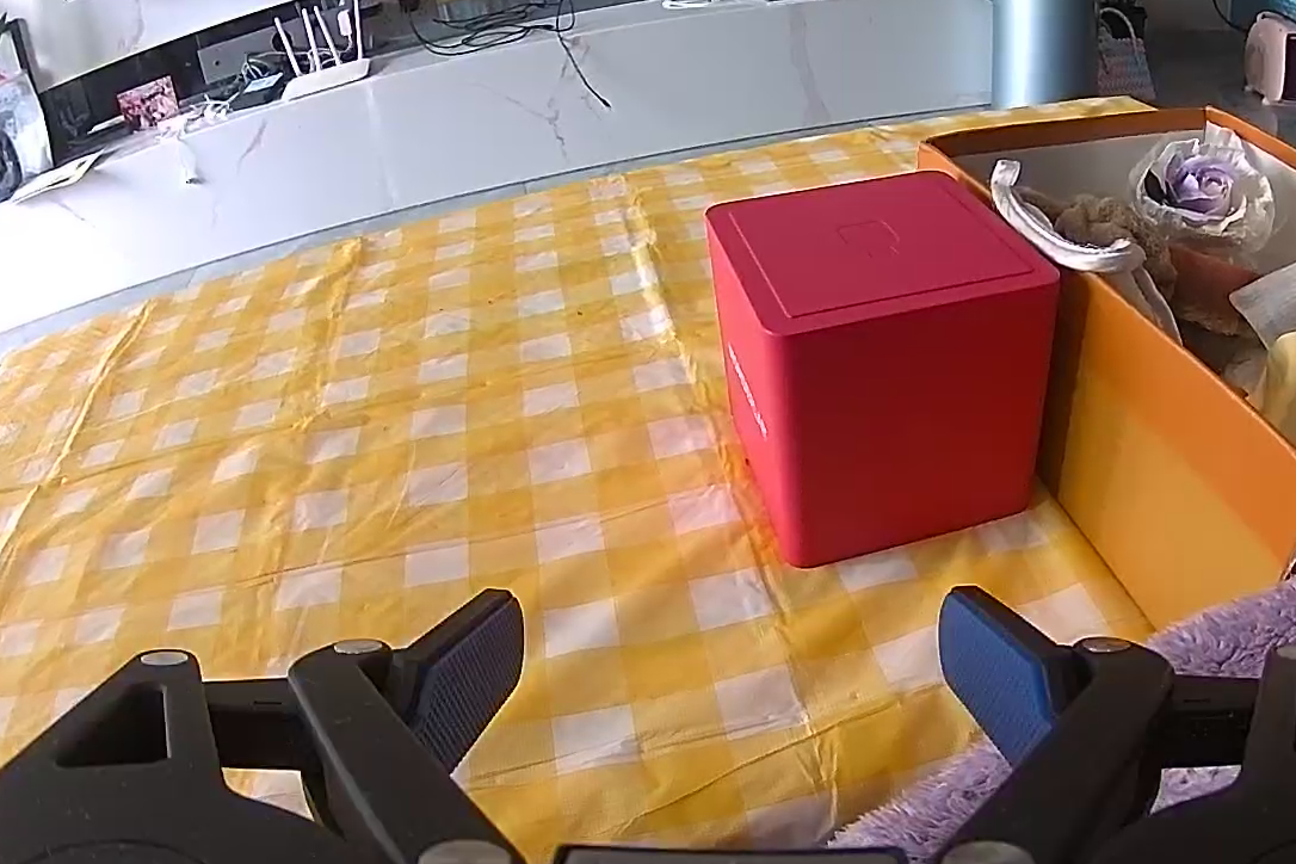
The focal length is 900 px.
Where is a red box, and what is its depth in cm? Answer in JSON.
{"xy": [888, 320], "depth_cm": 31.6}
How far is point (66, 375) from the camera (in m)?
0.586
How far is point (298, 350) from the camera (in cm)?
56.9
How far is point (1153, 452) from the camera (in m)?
0.307
